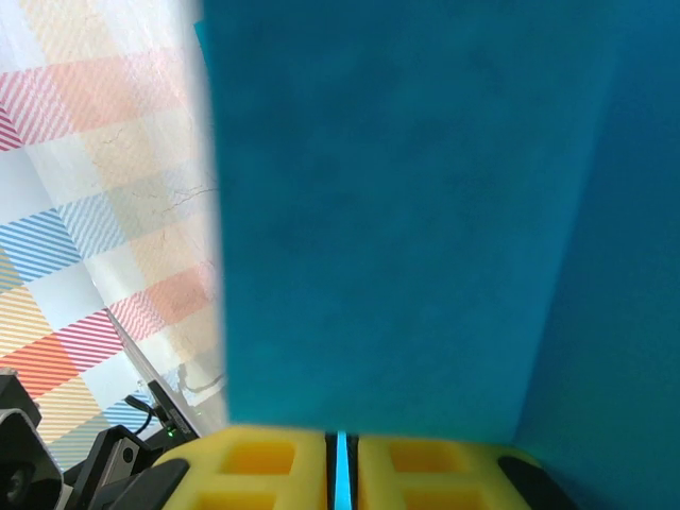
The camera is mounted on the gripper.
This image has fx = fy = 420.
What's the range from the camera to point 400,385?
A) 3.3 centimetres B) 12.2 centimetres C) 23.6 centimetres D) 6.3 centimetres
D

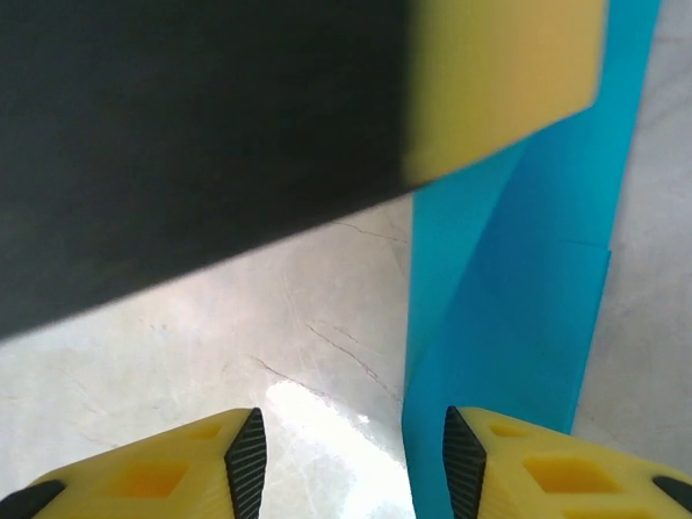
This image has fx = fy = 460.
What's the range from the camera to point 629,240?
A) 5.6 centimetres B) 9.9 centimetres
B

